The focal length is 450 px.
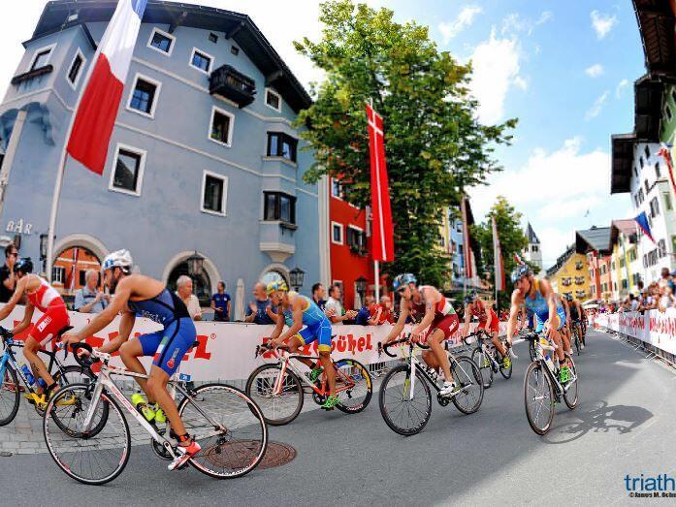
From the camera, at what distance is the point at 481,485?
11.8 feet

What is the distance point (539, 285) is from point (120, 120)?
16204mm

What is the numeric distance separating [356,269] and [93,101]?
2129 cm

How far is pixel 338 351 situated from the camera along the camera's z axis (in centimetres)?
942

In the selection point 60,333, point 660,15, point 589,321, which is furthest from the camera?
point 589,321

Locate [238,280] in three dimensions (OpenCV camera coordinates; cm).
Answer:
(-440, 120, 2006)

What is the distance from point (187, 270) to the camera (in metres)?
18.7

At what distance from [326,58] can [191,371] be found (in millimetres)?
16376

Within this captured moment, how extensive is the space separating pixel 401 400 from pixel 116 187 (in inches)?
574

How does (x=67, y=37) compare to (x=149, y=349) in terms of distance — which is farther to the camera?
(x=67, y=37)

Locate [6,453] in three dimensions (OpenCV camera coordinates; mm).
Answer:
(-3387, 2043, 4719)

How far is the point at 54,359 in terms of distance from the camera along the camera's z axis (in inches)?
217

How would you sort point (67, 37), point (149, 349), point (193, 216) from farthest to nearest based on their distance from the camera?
1. point (193, 216)
2. point (67, 37)
3. point (149, 349)

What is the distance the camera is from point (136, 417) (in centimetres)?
398

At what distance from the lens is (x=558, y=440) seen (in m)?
4.71

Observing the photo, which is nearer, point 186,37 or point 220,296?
point 220,296

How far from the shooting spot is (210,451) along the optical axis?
4148mm

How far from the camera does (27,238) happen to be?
13299 millimetres

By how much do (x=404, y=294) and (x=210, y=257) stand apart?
14.5m

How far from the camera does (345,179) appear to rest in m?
20.0

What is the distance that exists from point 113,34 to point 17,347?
6216 millimetres

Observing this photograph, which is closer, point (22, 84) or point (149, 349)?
point (149, 349)

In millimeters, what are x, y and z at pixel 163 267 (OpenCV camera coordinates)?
(-6655, 518, 17439)
